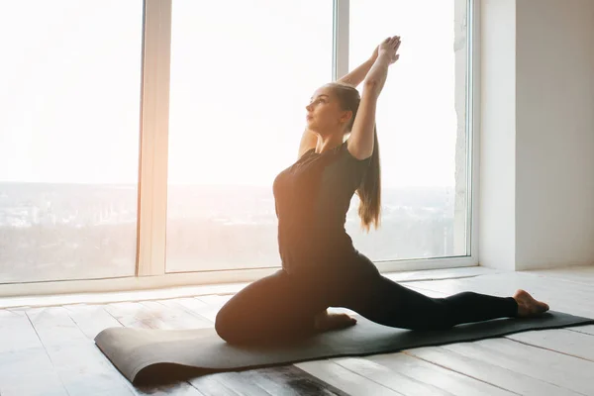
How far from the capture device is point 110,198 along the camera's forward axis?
111 inches

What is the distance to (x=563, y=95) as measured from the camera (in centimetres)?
399

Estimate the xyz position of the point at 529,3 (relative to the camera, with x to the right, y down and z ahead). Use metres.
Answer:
(1.57, -1.32, 3.85)

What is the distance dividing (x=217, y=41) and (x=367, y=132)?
1.63 metres

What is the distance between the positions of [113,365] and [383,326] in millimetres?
947

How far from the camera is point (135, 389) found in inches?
53.0

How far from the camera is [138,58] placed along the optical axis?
9.40 ft

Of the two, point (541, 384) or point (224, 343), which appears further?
point (224, 343)

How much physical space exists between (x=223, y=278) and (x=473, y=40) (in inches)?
98.5

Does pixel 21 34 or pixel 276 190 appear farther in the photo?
pixel 21 34

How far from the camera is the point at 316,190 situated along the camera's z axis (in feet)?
5.74

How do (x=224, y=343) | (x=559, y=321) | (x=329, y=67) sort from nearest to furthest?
(x=224, y=343), (x=559, y=321), (x=329, y=67)

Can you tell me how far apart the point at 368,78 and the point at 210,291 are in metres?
1.45

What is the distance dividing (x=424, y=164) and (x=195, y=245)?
5.54 feet

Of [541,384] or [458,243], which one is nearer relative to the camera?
[541,384]

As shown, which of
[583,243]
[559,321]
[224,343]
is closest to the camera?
[224,343]

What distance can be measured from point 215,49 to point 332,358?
78.5 inches

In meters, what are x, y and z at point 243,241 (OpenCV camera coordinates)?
(-0.30, 0.24, 3.17)

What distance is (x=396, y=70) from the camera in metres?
3.75

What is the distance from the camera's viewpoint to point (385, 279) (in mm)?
1814

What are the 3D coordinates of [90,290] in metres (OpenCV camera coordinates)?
(-0.98, 0.44, 2.70)

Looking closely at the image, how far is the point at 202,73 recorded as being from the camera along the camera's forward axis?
3.03 metres

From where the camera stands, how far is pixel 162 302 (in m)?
2.50
